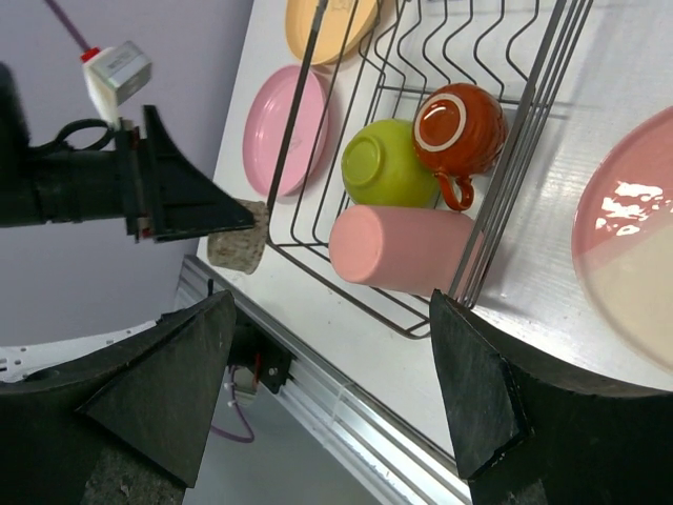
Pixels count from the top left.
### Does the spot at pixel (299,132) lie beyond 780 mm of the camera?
nope

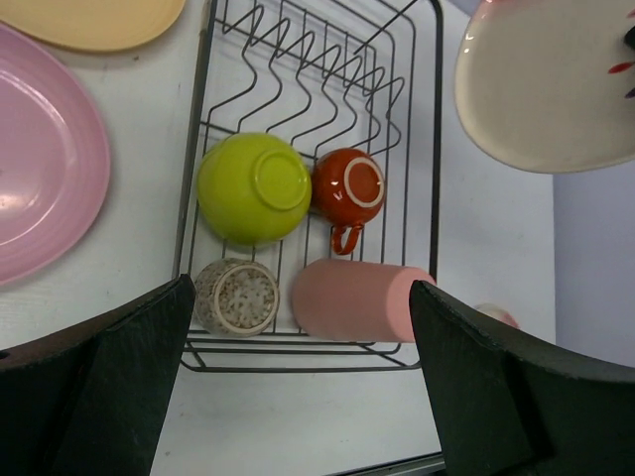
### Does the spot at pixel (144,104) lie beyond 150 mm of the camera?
yep

